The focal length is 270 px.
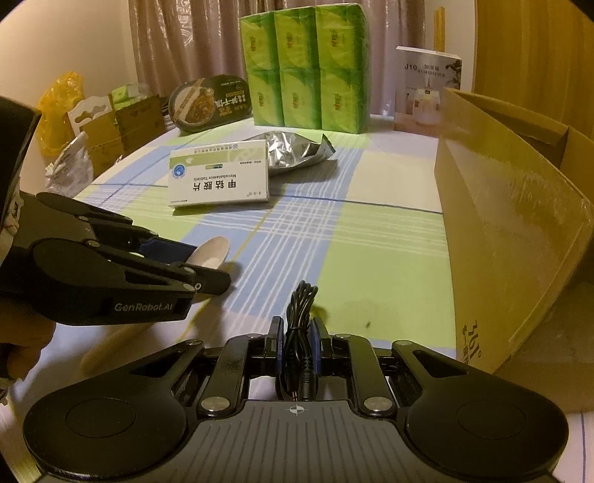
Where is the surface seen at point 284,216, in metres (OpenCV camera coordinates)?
(-0.012, -0.042, 0.285)

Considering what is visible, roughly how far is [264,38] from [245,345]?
56.7cm

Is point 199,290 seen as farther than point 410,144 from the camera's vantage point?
No

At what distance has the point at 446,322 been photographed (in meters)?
0.17

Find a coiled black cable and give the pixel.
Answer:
(299,327)

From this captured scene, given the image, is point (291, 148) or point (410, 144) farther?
point (410, 144)

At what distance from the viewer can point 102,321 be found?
0.10 metres

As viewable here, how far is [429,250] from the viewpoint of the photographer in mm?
231

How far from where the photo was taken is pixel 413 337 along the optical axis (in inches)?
6.54

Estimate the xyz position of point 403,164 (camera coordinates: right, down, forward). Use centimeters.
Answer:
(15.8, -13.7, 37.4)

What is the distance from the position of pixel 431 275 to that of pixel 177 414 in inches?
8.27

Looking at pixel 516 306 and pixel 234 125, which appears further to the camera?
pixel 234 125

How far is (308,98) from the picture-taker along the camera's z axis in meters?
0.48

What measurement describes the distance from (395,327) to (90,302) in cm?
17.5

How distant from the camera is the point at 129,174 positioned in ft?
1.41

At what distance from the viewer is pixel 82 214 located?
0.14 m

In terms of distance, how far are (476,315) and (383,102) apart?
1425 millimetres

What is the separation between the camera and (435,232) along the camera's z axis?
9.92 inches
